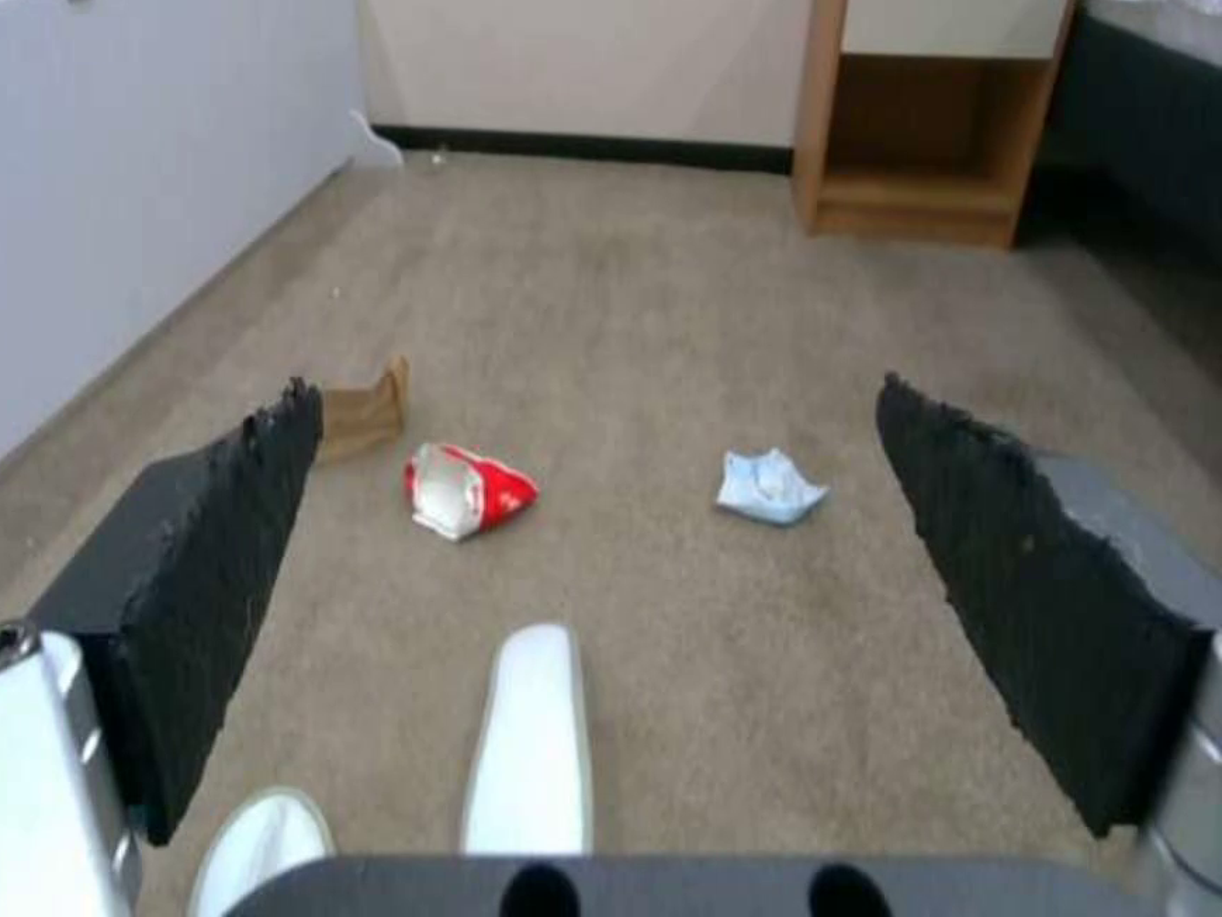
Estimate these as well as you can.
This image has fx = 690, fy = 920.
- What's the biggest dimension of the crushed red can? (Unit: millimeters) No need to be exact.
- 135 mm.
